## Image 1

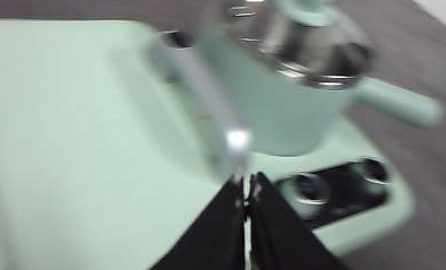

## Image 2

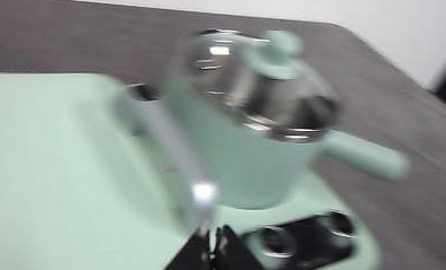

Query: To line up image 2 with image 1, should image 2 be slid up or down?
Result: Up
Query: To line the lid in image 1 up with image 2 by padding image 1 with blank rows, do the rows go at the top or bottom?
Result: Top
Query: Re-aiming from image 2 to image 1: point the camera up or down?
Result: Down
